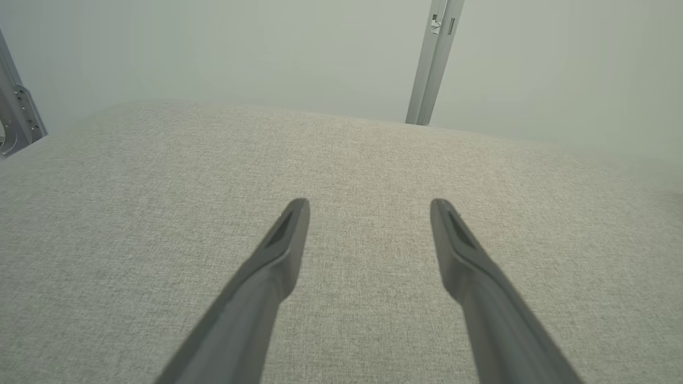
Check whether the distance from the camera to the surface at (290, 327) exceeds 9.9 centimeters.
Yes.

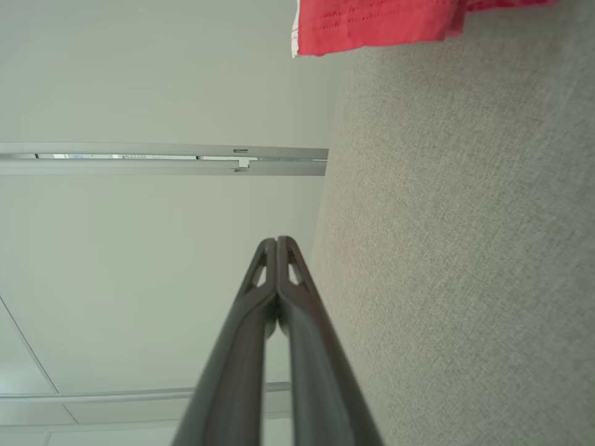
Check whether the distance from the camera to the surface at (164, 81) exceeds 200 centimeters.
No.

